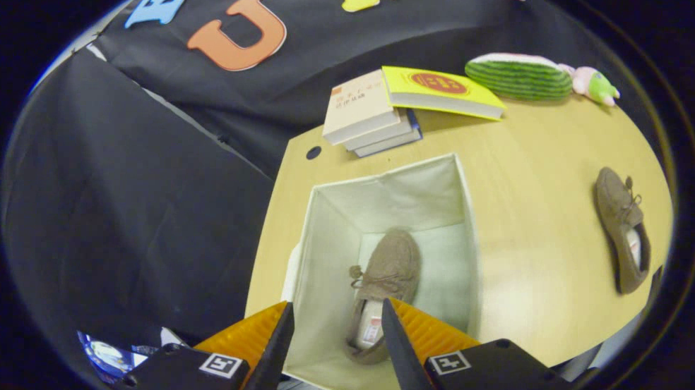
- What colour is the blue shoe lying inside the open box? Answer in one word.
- Brown
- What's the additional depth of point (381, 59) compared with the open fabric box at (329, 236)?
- approximately 275 mm
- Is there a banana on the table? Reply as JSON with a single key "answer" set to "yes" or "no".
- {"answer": "no"}
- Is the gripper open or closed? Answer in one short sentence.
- The gripper is open.
